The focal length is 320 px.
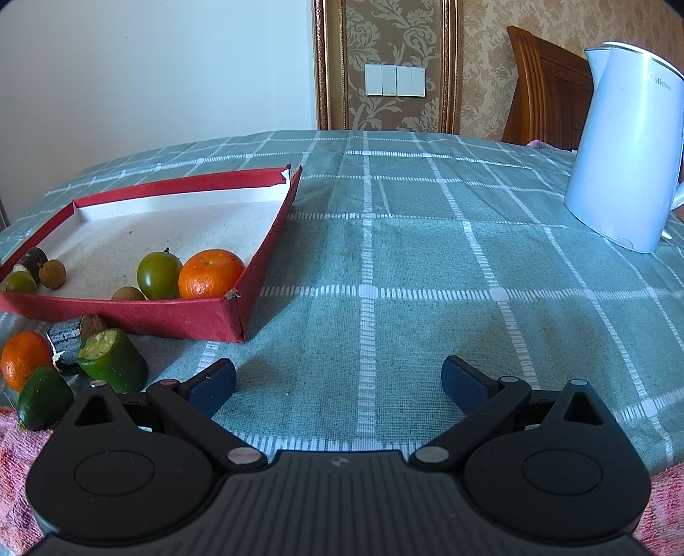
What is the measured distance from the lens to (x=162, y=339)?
17.5 cm

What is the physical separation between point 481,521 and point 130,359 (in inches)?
6.67

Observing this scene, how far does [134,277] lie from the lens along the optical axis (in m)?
0.23

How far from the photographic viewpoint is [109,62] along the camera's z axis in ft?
1.84

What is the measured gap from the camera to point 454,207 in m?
0.30

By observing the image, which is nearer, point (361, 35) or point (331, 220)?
point (331, 220)

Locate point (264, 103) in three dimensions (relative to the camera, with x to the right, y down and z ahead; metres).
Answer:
(-0.207, -0.507, 0.776)

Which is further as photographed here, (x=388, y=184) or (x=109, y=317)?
(x=388, y=184)

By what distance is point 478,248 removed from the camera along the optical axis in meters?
0.24

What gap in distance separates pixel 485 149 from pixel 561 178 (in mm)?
151

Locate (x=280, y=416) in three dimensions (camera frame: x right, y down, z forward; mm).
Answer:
(-27, 61, 139)

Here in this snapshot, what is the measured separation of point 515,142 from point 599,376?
0.98 metres

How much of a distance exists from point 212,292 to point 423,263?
0.15 m

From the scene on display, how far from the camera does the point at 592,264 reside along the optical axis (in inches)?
8.91

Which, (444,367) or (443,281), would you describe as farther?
(443,281)

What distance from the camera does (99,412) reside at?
67 mm

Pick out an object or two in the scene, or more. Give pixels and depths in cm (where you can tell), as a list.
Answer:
- white kettle [624,146]
- green tomato [159,276]: 18.5 cm
- small brown fruit [127,293]
- pink towel [17,449]
- red tray [180,323]: 16.2 cm

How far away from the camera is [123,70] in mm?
593
